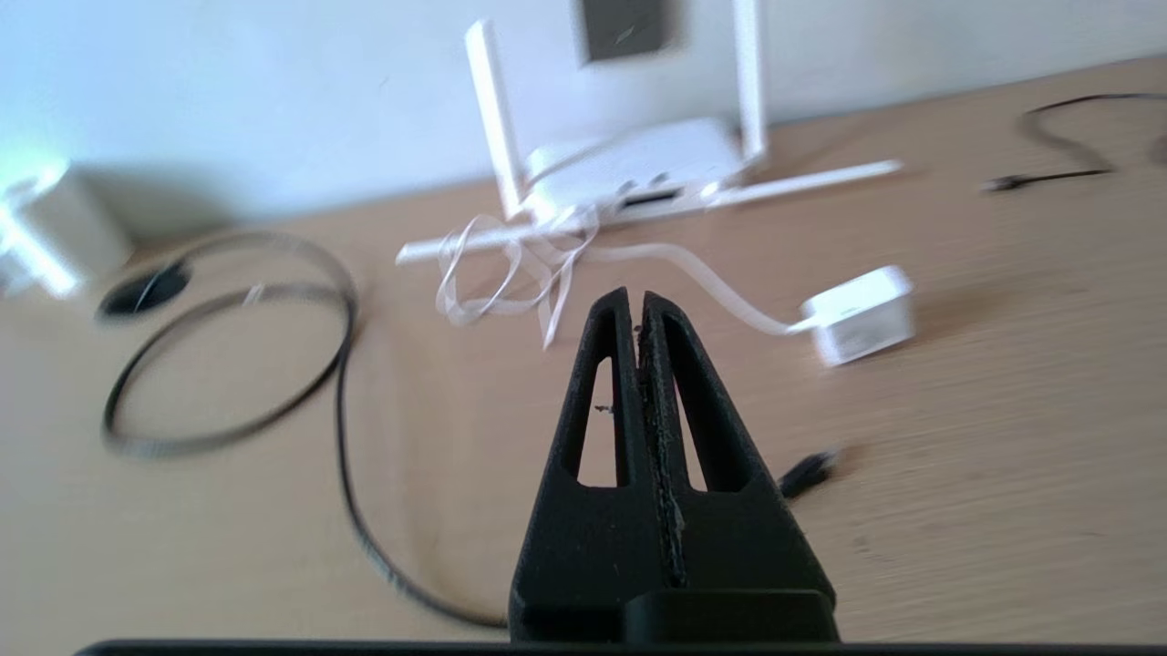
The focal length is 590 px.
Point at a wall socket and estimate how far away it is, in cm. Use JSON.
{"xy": [638, 37], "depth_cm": 58.5}
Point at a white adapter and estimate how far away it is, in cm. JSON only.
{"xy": [857, 315], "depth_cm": 37.2}
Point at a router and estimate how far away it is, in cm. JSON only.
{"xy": [670, 169], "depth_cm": 54.9}
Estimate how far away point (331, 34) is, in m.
0.557
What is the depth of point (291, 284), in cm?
54.1
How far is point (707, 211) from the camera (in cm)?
54.2
